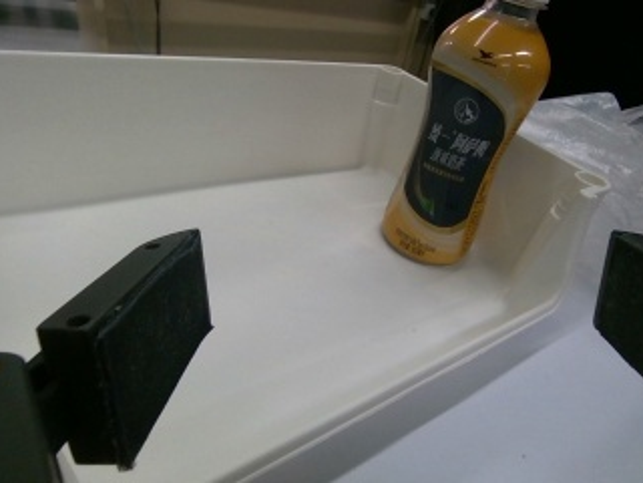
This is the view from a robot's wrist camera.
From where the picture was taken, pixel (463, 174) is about 237 millimetres away.
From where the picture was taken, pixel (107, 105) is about 246 millimetres away.
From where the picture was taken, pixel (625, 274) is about 83 millimetres away.
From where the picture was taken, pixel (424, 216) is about 256 millimetres away.
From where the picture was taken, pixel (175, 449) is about 164 millimetres away.
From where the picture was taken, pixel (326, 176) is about 340 millimetres away.
